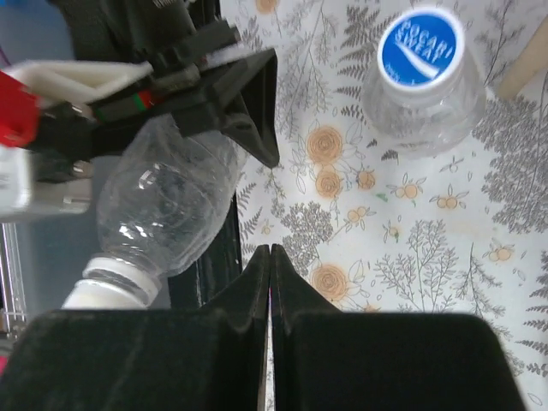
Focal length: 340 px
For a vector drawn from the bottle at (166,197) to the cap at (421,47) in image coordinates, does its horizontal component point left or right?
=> right
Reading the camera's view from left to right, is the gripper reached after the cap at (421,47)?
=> no
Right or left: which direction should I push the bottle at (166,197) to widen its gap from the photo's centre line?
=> left
